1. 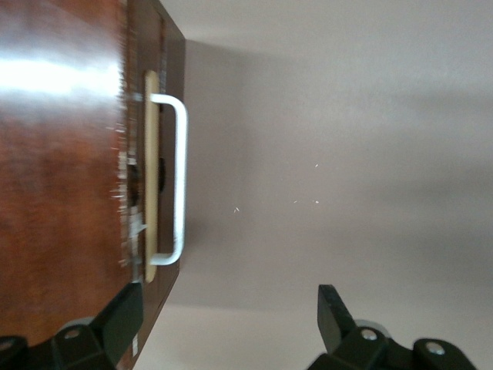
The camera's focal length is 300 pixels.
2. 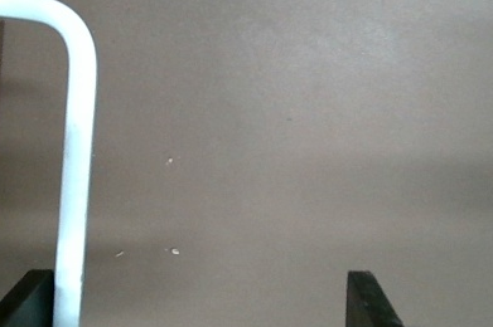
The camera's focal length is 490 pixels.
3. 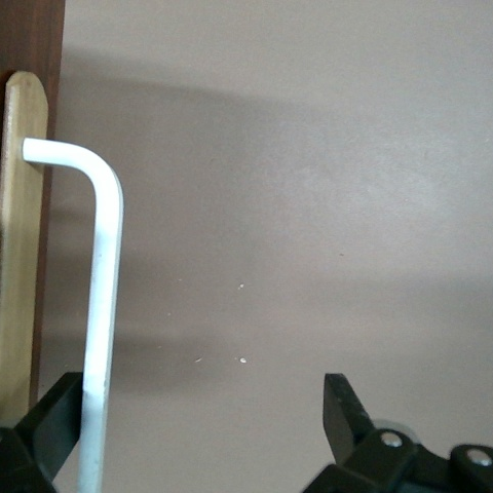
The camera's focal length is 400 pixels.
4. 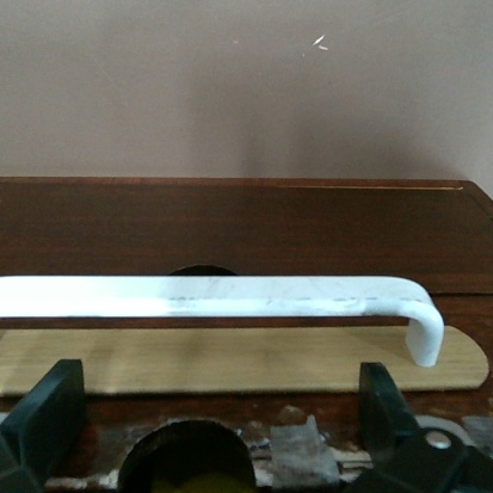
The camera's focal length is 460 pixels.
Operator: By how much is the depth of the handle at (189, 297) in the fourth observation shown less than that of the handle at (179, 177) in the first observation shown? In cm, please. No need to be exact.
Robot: 13 cm
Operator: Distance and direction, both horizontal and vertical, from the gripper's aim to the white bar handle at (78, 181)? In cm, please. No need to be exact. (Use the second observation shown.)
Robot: left 3 cm and up 5 cm
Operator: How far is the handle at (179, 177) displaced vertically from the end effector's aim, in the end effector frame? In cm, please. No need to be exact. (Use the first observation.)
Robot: up 6 cm
